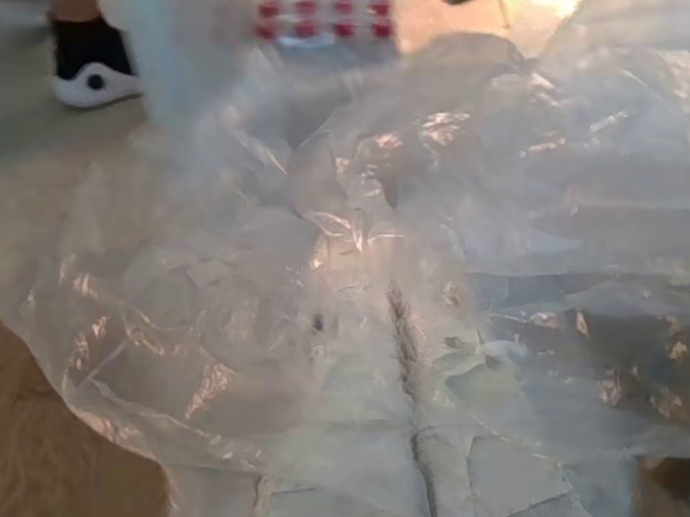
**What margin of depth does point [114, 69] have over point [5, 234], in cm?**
18.8

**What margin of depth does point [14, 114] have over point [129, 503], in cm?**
49.9

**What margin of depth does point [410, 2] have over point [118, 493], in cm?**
78.0

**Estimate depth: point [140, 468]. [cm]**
79.3

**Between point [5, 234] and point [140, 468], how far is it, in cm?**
49.5

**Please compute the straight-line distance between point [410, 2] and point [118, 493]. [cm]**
124.9

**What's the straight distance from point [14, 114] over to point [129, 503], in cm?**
84.9

